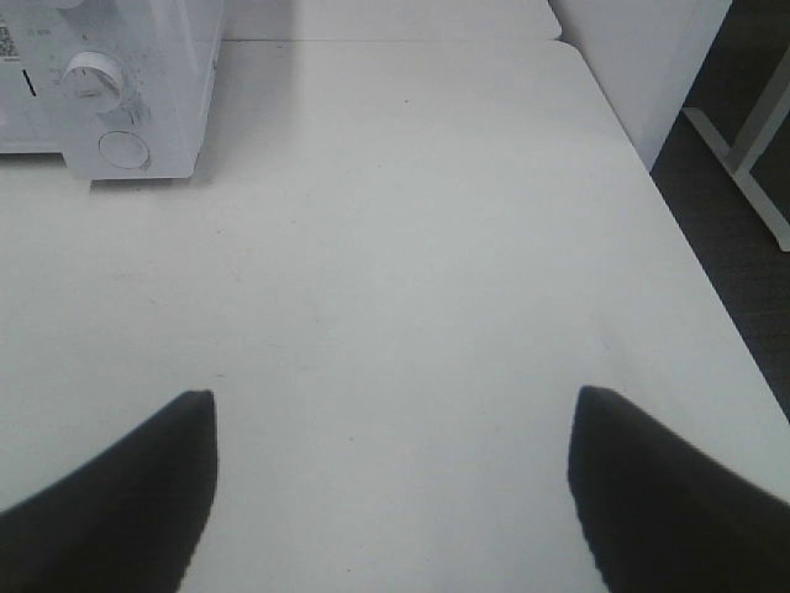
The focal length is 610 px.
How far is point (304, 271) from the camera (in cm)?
46.5
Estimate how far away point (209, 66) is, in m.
0.56
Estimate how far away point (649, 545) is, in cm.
9.1
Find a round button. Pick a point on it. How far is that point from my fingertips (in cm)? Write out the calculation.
Where the fingertips would meet: pixel (395, 433), depth ≈ 12.0 cm
Round button: pixel (121, 148), depth ≈ 47.3 cm
Forward = object depth − fingertip depth = 47.3 − 12.0 = 35.3 cm
Right of the fingertips ≈ -20.8 cm
Down from the fingertips ≈ -12.5 cm
Total distance = √(forward² + right² + down²) = √(35.3² + (-20.8)² + (-12.5)²) = 42.8 cm
